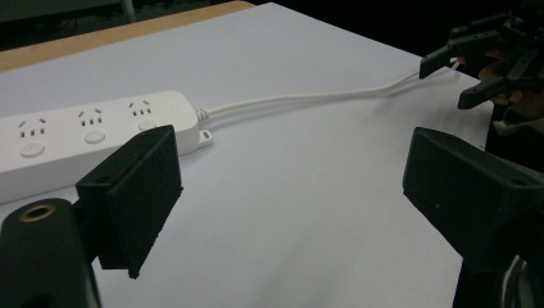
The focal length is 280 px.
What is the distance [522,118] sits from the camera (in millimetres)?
344

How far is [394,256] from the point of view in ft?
0.729

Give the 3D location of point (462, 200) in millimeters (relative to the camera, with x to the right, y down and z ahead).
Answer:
(53, 13, 76)

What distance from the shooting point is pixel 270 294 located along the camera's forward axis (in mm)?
189

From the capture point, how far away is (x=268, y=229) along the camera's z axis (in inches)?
8.90

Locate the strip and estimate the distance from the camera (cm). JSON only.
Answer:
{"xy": [82, 137], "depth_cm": 22.8}

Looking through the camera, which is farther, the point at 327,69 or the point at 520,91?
the point at 327,69

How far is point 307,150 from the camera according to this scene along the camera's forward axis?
0.986 feet

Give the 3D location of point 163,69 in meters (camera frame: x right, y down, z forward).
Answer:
(-0.149, -0.116, 0.381)

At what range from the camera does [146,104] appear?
0.893ft

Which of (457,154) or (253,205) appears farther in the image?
(253,205)

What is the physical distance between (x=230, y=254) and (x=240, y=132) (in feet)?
0.463

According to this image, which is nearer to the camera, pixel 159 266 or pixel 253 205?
pixel 159 266

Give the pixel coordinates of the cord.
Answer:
(308, 99)

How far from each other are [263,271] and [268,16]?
0.558m

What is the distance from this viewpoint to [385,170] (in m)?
0.294

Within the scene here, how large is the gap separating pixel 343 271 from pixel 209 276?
9.8cm

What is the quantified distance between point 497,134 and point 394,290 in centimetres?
30.3

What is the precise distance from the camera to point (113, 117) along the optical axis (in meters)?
0.251
